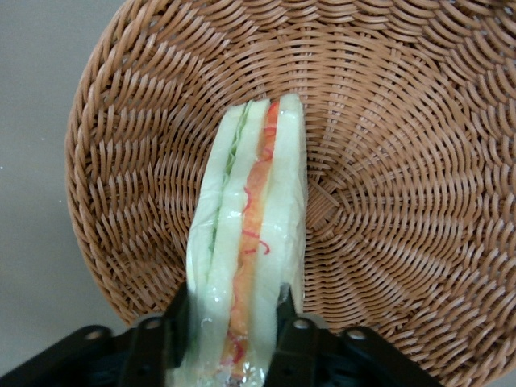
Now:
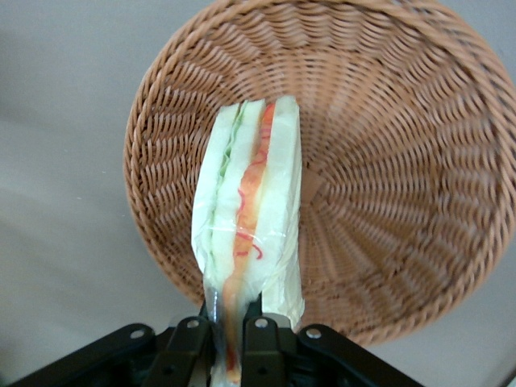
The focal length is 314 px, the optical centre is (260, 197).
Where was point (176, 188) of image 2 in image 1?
[138, 178]
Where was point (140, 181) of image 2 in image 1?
[88, 161]
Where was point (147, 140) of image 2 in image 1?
[109, 105]
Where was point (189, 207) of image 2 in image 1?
[154, 206]
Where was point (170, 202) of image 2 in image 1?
[127, 197]
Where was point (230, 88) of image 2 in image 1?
[238, 60]
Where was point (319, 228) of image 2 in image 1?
[315, 261]
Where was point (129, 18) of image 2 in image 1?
out of view
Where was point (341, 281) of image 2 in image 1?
hidden
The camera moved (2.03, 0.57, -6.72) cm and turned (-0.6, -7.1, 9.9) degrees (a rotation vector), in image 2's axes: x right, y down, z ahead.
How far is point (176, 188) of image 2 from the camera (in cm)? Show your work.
Same point in image 1: (138, 178)
Lens distortion: small
With the camera's turn undone = (138, 178) rotated by (0.6, 7.1, -9.9) degrees = (179, 193)
Shift in y = 193 − 188 = 5 px, too small to triangulate
Depth by eye ≈ 29.1 cm
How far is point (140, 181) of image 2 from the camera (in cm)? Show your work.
Same point in image 1: (88, 161)
Lens distortion: small
With the camera's turn undone = (88, 161) rotated by (0.6, 7.1, -9.9) degrees = (132, 185)
Shift in x = 132 − 140 = -8 px, too small to triangulate
Depth by eye ≈ 26.3 cm
